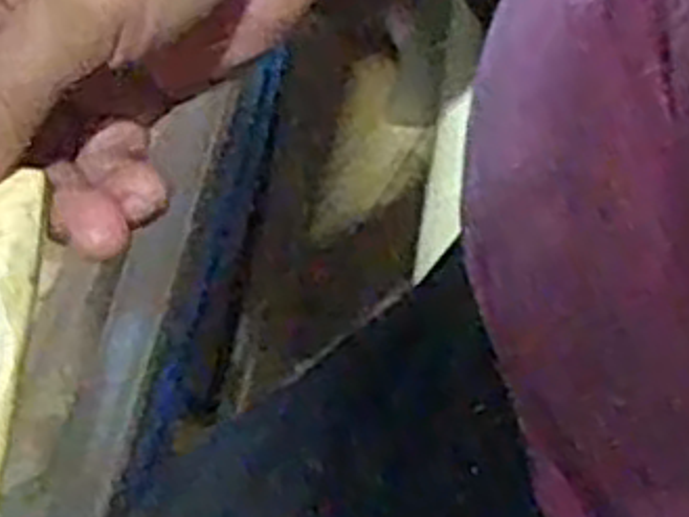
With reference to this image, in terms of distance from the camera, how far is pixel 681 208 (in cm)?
31.7

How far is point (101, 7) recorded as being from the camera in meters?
0.283

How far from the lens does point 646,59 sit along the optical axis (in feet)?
1.067

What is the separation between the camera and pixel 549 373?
36.0 centimetres

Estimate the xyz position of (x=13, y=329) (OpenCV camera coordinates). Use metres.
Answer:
(-0.073, 0.016, 0.291)

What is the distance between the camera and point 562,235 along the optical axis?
0.347 meters

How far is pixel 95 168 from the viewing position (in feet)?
1.049

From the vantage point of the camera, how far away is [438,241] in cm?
54.3

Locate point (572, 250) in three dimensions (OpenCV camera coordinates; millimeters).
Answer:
(58, -2, 344)

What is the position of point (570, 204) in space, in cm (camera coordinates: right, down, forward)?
(5.7, -1.4, 34.4)

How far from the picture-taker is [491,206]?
1.234 ft

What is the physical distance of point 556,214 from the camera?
34.8 cm
